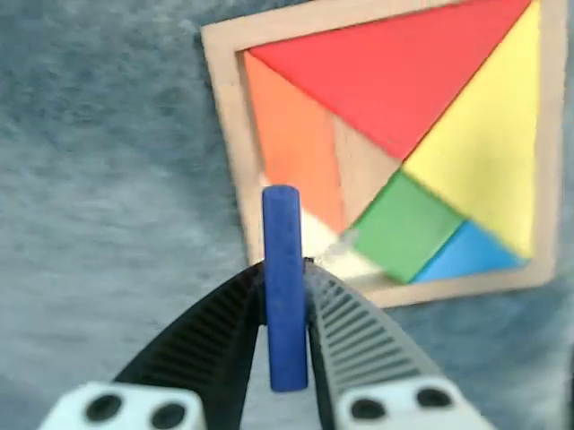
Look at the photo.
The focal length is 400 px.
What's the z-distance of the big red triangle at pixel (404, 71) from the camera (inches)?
5.5
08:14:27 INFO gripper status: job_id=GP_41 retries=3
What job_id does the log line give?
GP_41
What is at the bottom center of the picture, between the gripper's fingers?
It is a long, dark blue block.
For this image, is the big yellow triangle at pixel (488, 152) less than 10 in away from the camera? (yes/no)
Yes
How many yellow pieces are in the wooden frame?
There is one yellow piece.
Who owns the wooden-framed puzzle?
The photo can't tell me who owns the puzzle.
